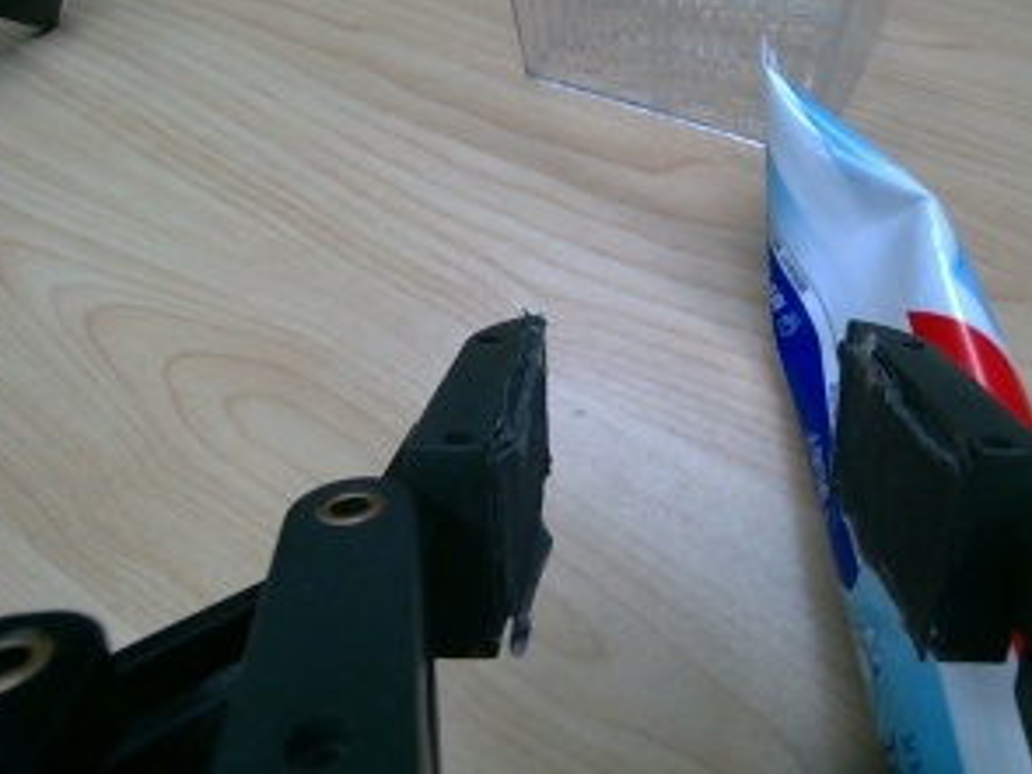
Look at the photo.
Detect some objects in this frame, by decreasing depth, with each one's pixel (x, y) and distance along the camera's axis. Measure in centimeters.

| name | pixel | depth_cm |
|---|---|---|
| black plastic part | [477, 457] | 8.7 |
| black plastic part | [337, 670] | 6.2 |

